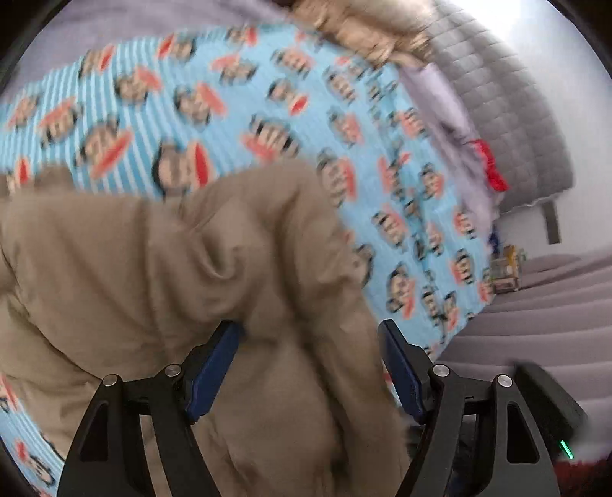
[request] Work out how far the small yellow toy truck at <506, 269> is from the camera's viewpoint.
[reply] 91.0cm.
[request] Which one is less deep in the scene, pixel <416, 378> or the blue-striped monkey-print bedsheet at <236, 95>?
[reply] Pixel <416, 378>.
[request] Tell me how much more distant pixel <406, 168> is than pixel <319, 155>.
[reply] 11.4cm.
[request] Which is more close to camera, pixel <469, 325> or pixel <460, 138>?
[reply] Pixel <460, 138>.
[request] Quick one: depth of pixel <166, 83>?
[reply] 21.9cm.
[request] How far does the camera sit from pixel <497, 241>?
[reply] 106.1cm.
